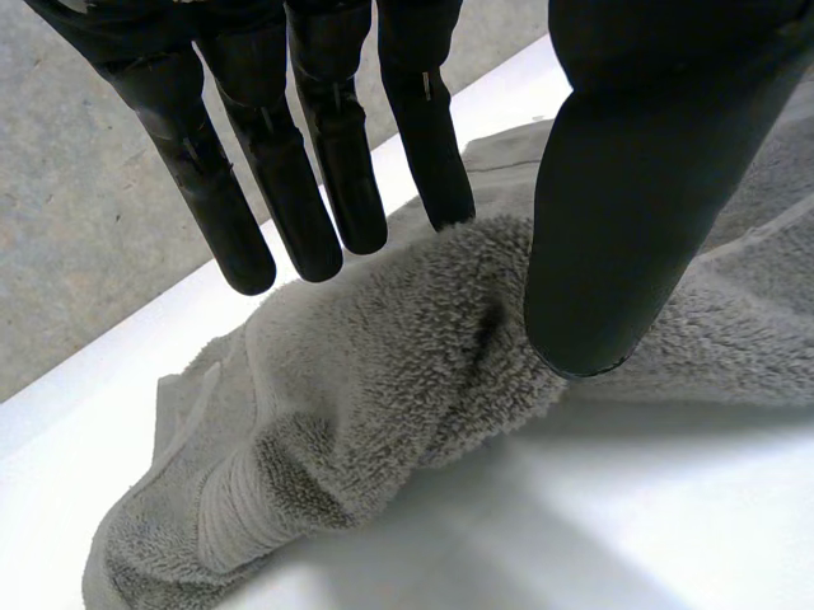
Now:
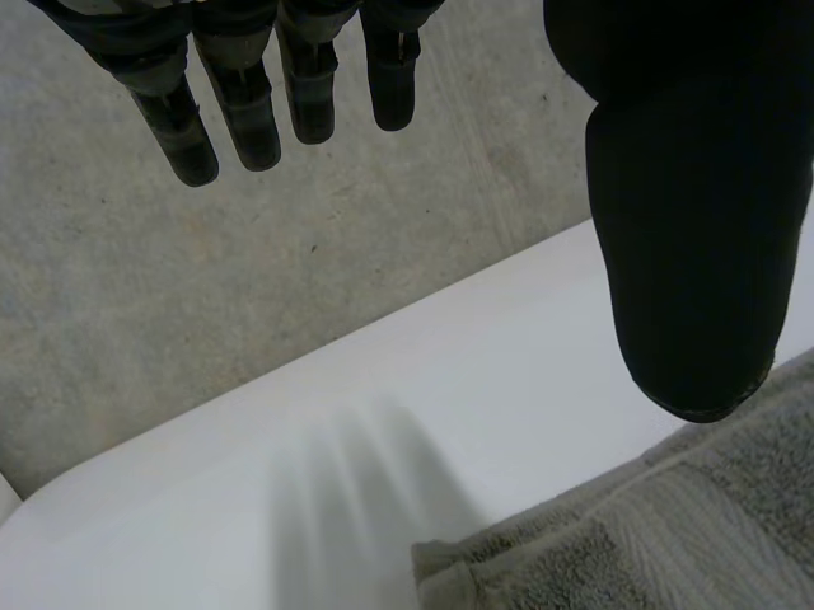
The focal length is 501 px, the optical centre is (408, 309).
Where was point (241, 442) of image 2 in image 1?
[84, 397]
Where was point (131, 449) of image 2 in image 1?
out of view
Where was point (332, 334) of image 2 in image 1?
[155, 290]
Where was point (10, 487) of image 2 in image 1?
out of view
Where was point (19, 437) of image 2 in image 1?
out of view
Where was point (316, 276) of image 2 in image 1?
[126, 242]
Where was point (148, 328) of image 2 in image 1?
out of view
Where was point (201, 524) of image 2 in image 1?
[60, 462]
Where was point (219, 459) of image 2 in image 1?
[67, 414]
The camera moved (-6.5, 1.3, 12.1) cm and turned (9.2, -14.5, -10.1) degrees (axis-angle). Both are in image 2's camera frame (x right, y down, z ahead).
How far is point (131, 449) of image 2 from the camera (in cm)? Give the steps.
Match in image 1: out of view, so can't triangulate
Depth by eye ≈ 47.7 cm
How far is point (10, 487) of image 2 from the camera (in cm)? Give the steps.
Match in image 1: out of view, so can't triangulate
Depth by eye ≈ 46.9 cm
